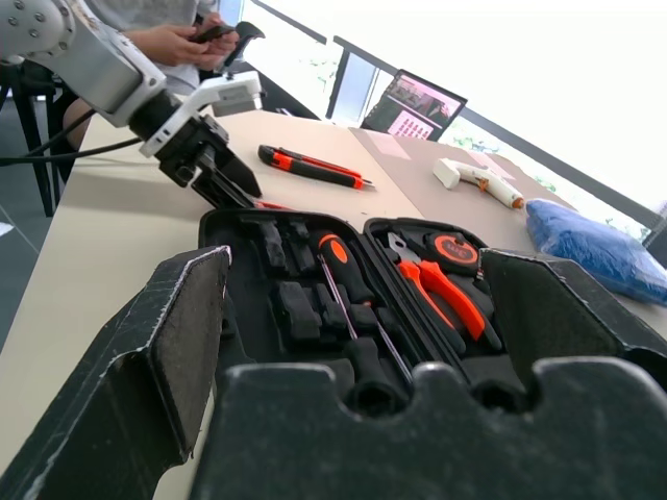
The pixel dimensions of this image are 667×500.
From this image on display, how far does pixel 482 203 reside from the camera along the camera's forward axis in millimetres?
626

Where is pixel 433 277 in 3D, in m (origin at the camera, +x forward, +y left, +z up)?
(0.354, -0.087, -0.027)

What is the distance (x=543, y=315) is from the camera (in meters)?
0.077

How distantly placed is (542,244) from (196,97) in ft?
1.386

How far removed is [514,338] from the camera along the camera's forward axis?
0.089 m

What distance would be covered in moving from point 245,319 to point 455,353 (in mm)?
146

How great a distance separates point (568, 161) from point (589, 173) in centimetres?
5.3

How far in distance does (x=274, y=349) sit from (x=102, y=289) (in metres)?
0.123

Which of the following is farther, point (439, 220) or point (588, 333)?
point (439, 220)

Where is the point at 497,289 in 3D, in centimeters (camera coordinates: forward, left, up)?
(9.7, -3.9, -1.0)

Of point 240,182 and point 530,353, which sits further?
point 240,182

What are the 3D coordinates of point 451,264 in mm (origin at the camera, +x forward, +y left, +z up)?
(382, -111, -16)

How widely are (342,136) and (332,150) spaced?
79 mm

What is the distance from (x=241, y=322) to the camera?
0.868 ft

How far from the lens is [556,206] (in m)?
0.565

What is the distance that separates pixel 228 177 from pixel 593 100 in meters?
0.843

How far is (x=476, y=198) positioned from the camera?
637mm

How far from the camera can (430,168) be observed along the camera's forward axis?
695mm

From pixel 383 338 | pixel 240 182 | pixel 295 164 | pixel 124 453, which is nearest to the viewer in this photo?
pixel 124 453

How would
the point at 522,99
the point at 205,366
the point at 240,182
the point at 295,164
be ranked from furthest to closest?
the point at 522,99, the point at 295,164, the point at 240,182, the point at 205,366

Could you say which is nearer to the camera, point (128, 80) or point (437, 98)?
point (128, 80)

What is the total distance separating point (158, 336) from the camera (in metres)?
0.061

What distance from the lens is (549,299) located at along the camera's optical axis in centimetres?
7.5
